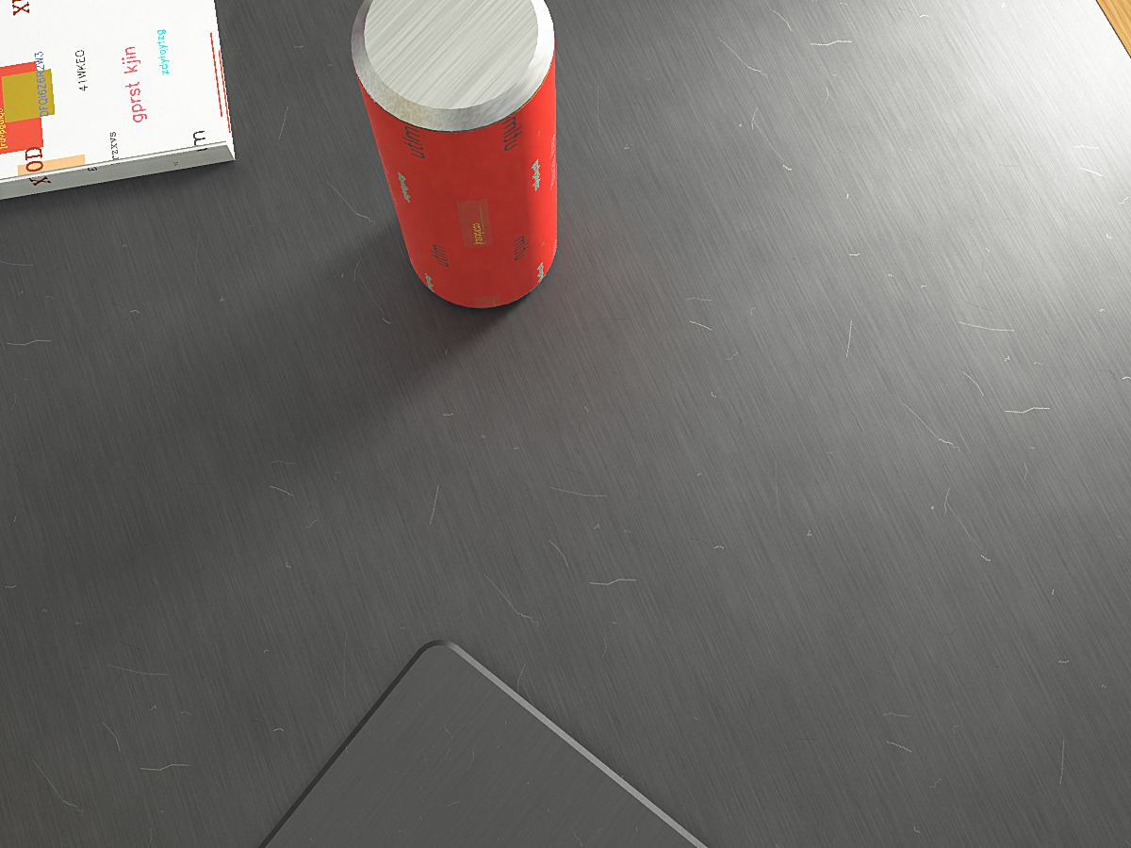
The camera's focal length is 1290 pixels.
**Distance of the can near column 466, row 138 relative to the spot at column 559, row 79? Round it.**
6 inches

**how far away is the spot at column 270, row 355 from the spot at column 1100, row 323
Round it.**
11 inches

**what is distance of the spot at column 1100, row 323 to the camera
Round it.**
18 inches

